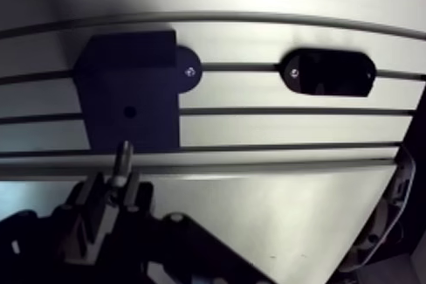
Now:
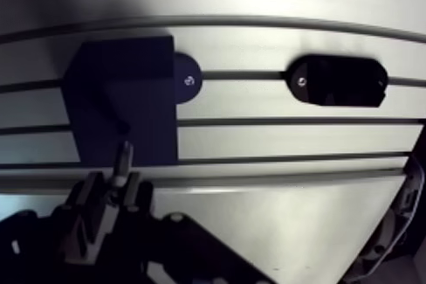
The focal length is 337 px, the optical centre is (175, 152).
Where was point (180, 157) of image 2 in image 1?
[181, 145]
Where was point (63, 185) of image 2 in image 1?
[69, 172]
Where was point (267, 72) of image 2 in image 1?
[262, 64]
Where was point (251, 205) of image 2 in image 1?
[249, 191]
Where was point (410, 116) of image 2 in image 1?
[399, 107]
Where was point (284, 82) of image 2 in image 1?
[278, 73]
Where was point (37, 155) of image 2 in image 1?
[46, 142]
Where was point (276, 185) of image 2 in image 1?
[271, 173]
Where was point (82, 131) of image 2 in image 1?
[92, 119]
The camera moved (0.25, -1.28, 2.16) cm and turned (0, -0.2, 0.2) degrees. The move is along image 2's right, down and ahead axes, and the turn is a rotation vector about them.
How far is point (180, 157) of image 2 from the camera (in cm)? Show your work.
In image 1: (181, 145)
Lens distortion: small
Corrected for the turn = (181, 145) rotated by (0, 0.2, -0.2) degrees = (182, 145)
Parallax in y = 145 - 157 = -12 px
Pixels from centre = 145 - 152 = -7 px
Depth = (focal length * move down - pixels from centre * move ahead) / parallax = (337 * (-1.28) - (-7) * 2.16) / (-12) = (-431.36 - (-15.12)) / (-12) = -416.24 / (-12) = 34.7 cm
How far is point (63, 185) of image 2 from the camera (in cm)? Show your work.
In image 1: (69, 172)
Lens distortion: too large to triangulate
Depth: about 36.0 cm
